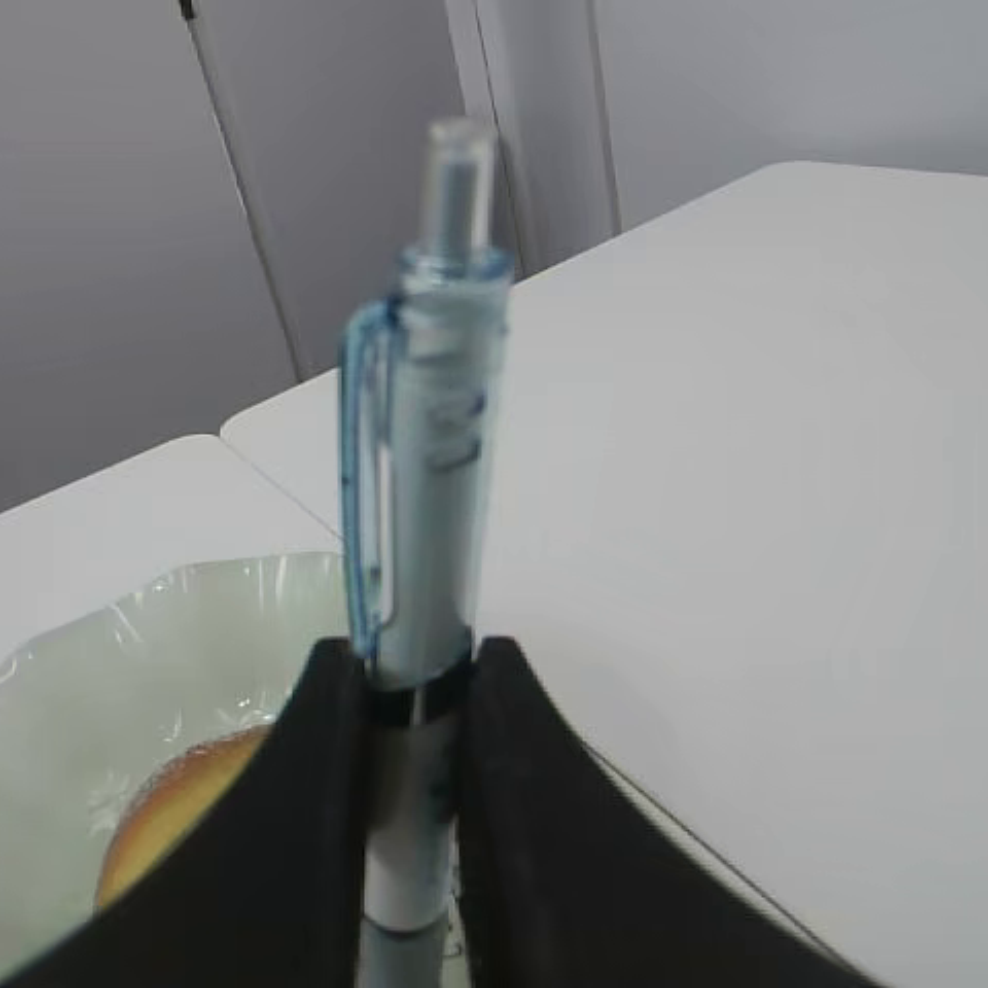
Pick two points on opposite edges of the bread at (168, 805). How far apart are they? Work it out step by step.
True size: about 6.2 cm
Edge pixels: (102, 872), (243, 731)
Size in pixels = sqrt((243 - 102)^2 + (872 - 731)^2) = 199 px
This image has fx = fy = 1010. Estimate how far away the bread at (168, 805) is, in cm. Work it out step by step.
Distance = focal length * true size / size in pixels = 1010 * 6.2 / 199 = 31.5 cm
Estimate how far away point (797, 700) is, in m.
0.38
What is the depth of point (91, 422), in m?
1.12
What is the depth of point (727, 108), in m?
1.00
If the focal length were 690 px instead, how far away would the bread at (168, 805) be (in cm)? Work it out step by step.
Distance = focal length * true size / size in pixels = 690 * 6.2 / 199 = 21.5 cm
